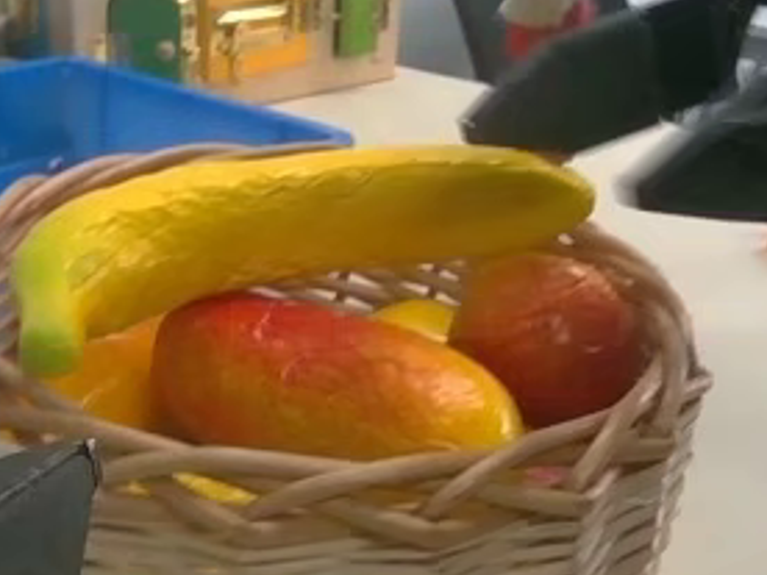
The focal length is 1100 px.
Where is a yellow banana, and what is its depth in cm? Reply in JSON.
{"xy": [132, 251], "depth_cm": 24.9}
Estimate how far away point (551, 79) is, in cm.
24.6
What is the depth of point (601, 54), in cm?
24.2
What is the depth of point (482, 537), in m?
0.201
